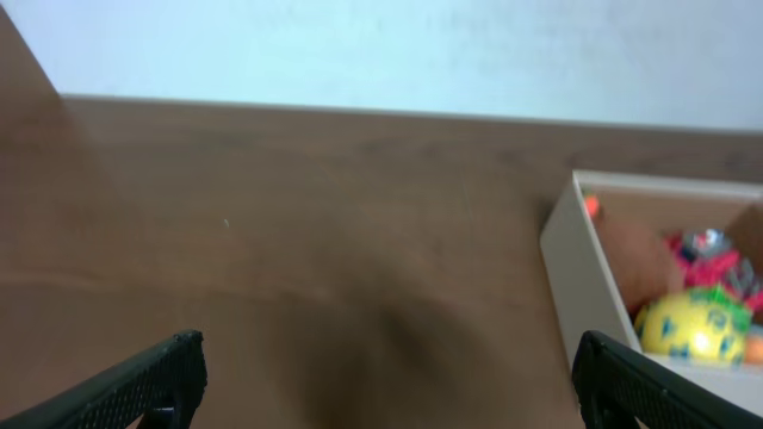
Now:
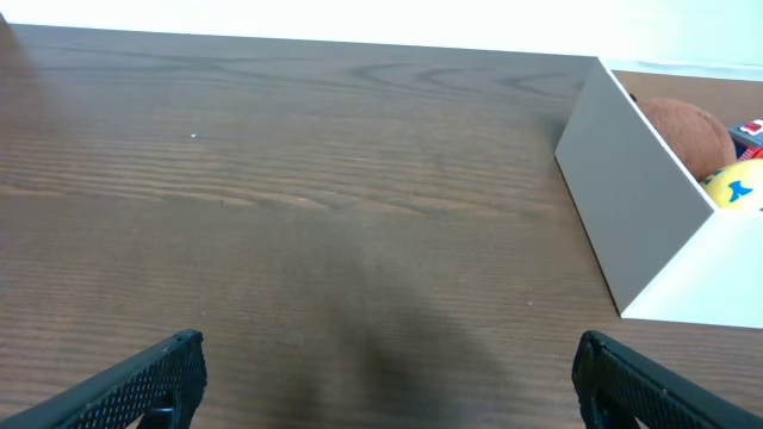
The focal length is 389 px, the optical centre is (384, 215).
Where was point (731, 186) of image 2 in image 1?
[664, 319]
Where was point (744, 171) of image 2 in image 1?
[674, 306]
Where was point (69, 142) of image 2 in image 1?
[119, 227]
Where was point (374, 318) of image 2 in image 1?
[378, 409]
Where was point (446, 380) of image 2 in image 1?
out of view
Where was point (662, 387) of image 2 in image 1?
on the gripper
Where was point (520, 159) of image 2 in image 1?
[508, 245]
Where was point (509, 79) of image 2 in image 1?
[504, 152]
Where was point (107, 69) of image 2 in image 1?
[144, 144]
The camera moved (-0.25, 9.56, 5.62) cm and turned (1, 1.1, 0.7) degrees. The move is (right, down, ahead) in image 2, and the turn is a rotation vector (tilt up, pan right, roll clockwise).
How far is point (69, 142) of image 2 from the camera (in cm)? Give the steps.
In image 1: (119, 227)
Lens distortion: small
Corrected for the turn = (119, 227) rotated by (-1, -1.1, -0.7) degrees = (108, 237)
Shift in y = 237 - 142 = 95 px
Pixels from centre = 237 - 215 = 22 px
Depth = (focal length * move down - pixels from centre * move ahead) / shift = (389 * 9.56 - 22 * 5.62) / 95 = (3718.84 - 123.64) / 95 = 3595.2 / 95 = 37.8 cm
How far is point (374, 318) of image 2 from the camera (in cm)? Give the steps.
In image 1: (378, 409)
Lens distortion: small
Corrected for the turn = (378, 409) rotated by (-1, -1.1, -0.7) degrees = (373, 418)
Shift in y = 418 - 318 = 100 px
Pixels from centre = 418 - 215 = 203 px
Depth = (focal length * move down - pixels from centre * move ahead) / shift = (389 * 9.56 - 203 * 5.62) / 100 = (3718.84 - 1140.86) / 100 = 2577.98 / 100 = 25.8 cm
